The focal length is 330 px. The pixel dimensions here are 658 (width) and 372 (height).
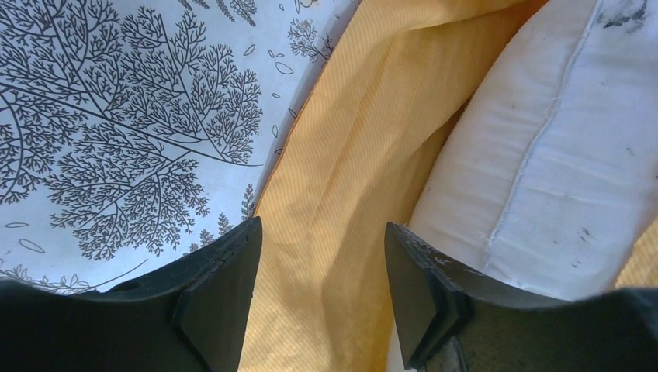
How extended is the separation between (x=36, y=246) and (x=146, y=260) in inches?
1.59

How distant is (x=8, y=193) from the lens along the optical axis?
0.11 m

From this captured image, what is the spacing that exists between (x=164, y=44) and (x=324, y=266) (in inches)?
6.68

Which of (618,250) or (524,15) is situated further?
(524,15)

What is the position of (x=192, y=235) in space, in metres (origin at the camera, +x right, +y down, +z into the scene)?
(-0.068, 0.023, 0.165)

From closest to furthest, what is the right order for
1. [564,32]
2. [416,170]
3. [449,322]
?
[449,322] → [564,32] → [416,170]

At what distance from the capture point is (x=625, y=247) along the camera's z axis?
0.512 feet

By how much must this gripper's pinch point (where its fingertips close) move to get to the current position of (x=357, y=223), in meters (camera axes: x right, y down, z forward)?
(0.022, 0.007, 0.101)

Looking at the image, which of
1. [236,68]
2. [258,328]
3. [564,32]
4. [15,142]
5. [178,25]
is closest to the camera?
[15,142]

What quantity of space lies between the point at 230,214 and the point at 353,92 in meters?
0.10

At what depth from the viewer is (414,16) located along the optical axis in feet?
0.66

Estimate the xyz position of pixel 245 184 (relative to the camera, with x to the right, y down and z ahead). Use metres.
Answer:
(-0.045, -0.003, 0.176)

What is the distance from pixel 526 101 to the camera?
0.19 meters

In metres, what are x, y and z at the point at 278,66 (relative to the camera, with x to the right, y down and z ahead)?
(-0.026, -0.062, 0.167)

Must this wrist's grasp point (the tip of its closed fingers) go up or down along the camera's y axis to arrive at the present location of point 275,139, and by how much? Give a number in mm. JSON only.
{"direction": "up", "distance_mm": 46}

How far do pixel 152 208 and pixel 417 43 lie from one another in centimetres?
19.0

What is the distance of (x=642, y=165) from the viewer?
0.497 feet

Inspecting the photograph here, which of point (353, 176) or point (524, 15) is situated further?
point (524, 15)

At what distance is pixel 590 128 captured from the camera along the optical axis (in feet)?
0.54

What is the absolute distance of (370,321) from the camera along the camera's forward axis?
0.28m

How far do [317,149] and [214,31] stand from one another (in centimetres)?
8.4

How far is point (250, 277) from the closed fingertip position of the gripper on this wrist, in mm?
39

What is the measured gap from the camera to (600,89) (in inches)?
6.39

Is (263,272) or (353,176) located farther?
(353,176)

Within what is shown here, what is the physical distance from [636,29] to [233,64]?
186 millimetres

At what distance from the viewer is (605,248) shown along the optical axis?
160 millimetres

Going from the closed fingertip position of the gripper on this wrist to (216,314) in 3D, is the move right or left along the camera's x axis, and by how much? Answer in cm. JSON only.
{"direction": "left", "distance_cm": 2.9}
